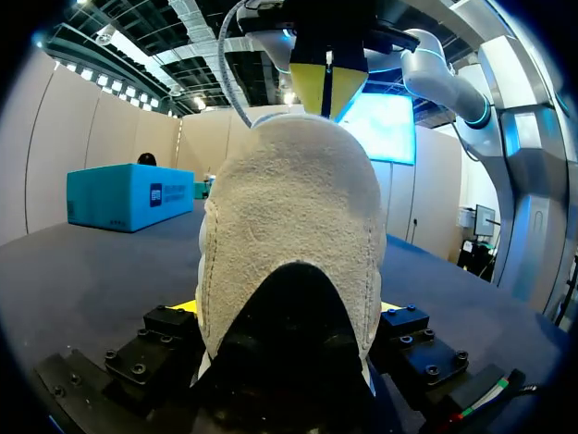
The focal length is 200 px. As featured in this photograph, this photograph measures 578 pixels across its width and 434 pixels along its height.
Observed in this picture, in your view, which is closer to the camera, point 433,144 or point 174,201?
point 174,201

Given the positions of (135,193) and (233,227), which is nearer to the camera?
(233,227)

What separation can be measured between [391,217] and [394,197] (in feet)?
0.817

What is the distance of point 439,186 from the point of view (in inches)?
78.65

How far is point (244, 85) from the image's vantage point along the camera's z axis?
14.077 feet

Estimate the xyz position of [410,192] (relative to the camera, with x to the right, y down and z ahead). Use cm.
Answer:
(149.3, -30.7, 207.3)

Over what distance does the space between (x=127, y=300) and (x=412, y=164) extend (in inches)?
69.58

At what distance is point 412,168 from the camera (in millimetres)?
2025

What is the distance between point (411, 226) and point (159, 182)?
254.6cm

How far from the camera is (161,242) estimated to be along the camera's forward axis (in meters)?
0.279

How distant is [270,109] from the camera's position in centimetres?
211.5

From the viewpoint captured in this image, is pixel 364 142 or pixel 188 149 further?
pixel 188 149

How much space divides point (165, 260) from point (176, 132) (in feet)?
9.368

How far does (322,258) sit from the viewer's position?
0.173 ft

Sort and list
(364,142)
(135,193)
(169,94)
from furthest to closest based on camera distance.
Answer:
(169,94)
(364,142)
(135,193)

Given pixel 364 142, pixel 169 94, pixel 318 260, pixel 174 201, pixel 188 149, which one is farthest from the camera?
pixel 169 94

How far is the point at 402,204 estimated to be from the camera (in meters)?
2.106

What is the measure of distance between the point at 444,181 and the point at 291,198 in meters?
2.867

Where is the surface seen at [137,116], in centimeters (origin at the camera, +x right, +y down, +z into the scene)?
(-186.1, -126.6, 162.3)

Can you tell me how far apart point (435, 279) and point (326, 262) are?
0.275m

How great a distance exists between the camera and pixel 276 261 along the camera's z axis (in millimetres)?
52

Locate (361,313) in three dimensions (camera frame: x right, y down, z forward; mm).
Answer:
(23, 30, 53)

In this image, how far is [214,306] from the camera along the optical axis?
5.1 cm
